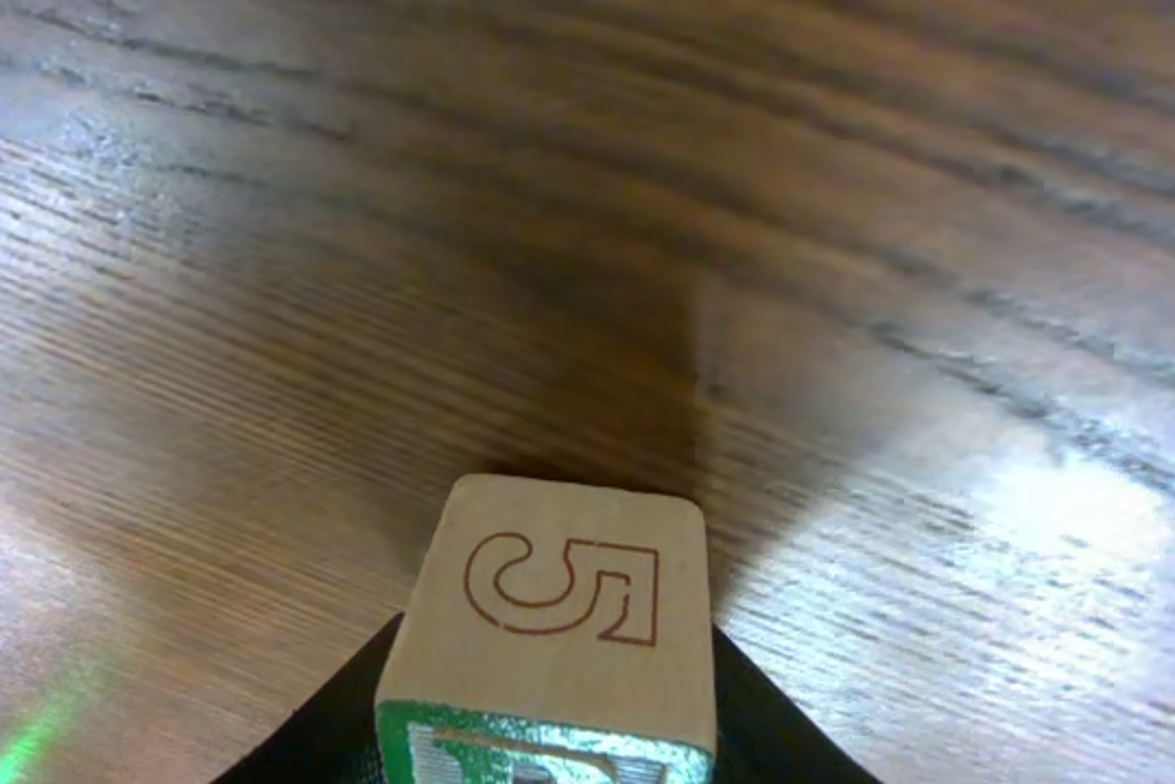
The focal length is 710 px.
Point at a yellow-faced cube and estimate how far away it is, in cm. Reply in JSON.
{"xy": [547, 684], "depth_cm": 6.3}
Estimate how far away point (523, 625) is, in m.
0.068
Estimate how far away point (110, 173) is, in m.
0.078
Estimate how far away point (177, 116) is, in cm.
7.3
